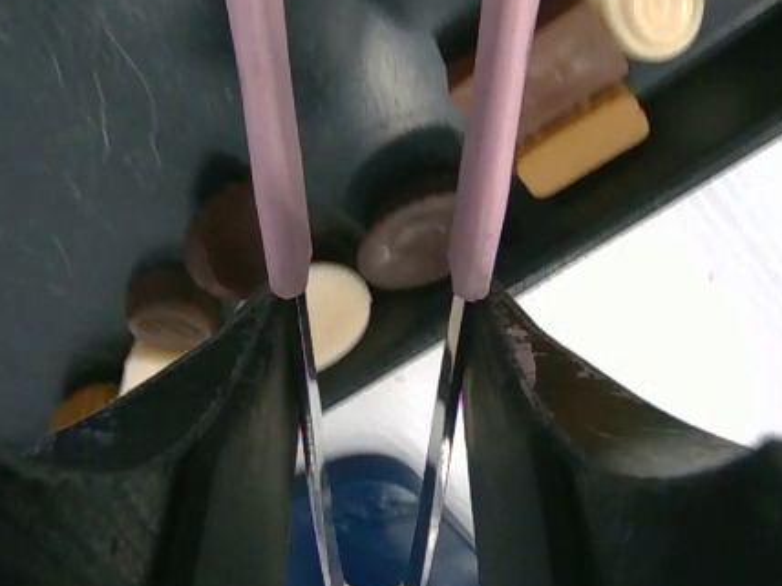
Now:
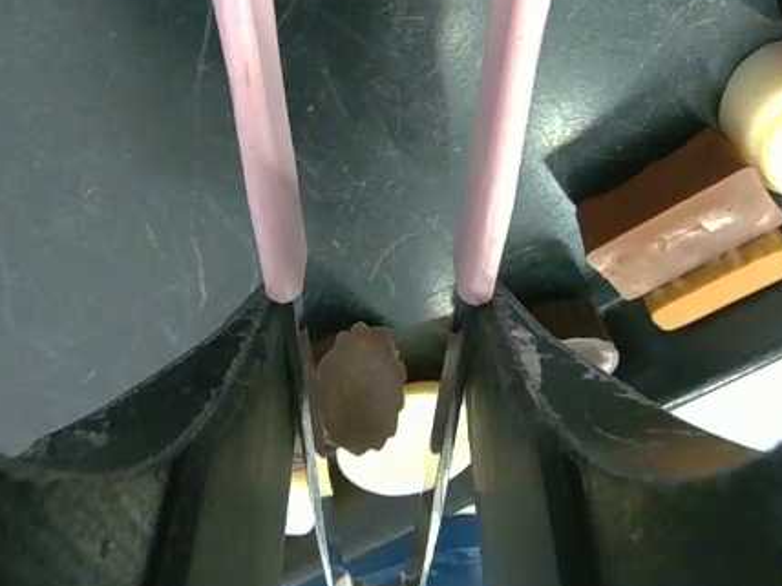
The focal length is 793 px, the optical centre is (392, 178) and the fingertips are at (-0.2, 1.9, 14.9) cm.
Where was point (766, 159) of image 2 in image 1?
[605, 4]
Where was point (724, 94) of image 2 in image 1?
out of view
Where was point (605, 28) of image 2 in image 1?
out of view
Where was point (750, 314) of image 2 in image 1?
[612, 186]
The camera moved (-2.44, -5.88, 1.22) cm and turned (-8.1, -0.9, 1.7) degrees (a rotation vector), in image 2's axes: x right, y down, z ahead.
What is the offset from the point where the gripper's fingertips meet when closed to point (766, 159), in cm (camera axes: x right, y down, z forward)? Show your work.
In image 1: (605, 4)
Lens distortion: small
With the camera's turn undone = (605, 4) rotated by (8.1, 0.9, -1.7) degrees = (621, -126)
Parallax in y = -126 - 159 = -285 px
Pixels from centre = -126 - 178 = -304 px
Depth = (focal length * move down - pixels from centre * move ahead) / parallax = (793 * (-5.88) - (-304) * 1.22) / (-285) = (-4662.84 - (-370.88)) / (-285) = -4291.96 / (-285) = 15.1 cm
Right of the camera = (x - centre x) * depth / focal length = (766 - 392) * 15.1 / 793 = 7.1 cm
Down from the camera = (y - centre y) * depth / focal length = (159 - 178) * 15.1 / 793 = -0.4 cm
From the fingertips = (right, down, depth) - fingertips = (7.1, -0.4, 15.1) - (-0.2, 1.9, 14.9) = (7.3, -2.3, 0.2) cm
Between the fingers? no
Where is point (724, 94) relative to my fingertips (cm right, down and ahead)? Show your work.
In image 1: out of view, so can't triangulate
Depth by eye: about 15.3 cm
Right of the camera = (x - centre x) * depth / focal length = (724 - 392) * 15.3 / 793 = 6.4 cm
Down from the camera = (y - centre y) * depth / focal length = (94 - 178) * 15.3 / 793 = -1.6 cm
From the fingertips = (right, down, depth) - fingertips = (6.4, -1.6, 15.3) - (-0.2, 1.9, 14.9) = (6.6, -3.5, 0.4) cm
Between the fingers? no
